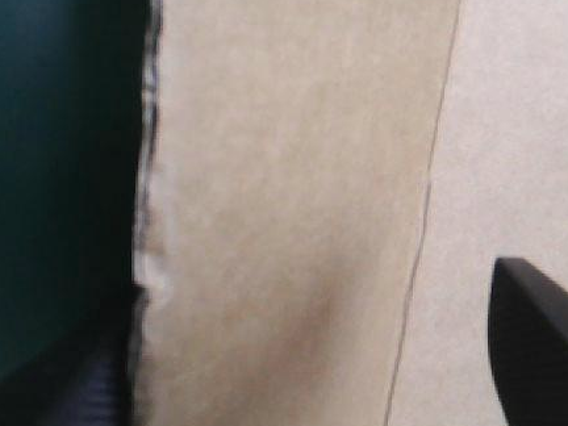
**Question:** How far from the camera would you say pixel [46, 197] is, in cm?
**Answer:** 12.8 cm.

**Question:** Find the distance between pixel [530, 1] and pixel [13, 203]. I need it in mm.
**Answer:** 125 mm.

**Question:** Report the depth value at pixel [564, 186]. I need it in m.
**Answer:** 0.182 m.

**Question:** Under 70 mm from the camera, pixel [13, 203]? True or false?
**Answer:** False.

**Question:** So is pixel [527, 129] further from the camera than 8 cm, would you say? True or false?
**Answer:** True.

